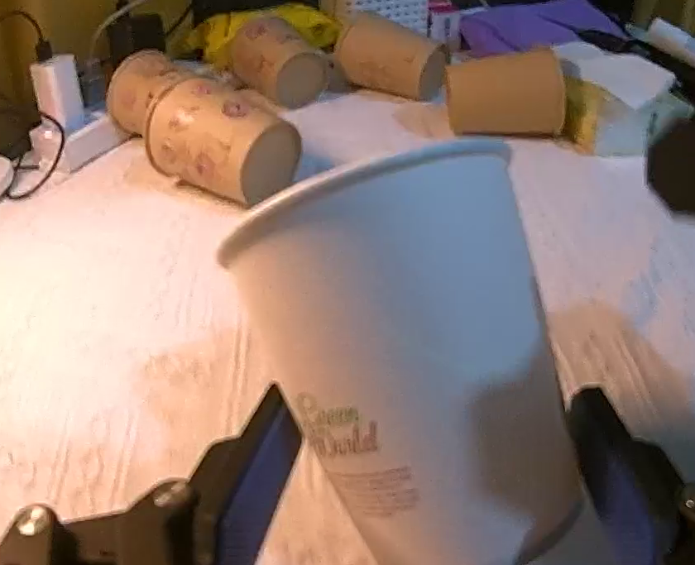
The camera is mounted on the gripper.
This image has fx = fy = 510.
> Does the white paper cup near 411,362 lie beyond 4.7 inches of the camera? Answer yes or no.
No
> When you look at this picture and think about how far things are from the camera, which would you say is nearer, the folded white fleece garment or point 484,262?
Not visible
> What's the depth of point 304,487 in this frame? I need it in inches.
Approximately 6.7 inches
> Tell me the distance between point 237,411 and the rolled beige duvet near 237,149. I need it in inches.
Can't see any rolled beige duvet
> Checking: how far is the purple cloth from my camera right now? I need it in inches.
Approximately 19.9 inches
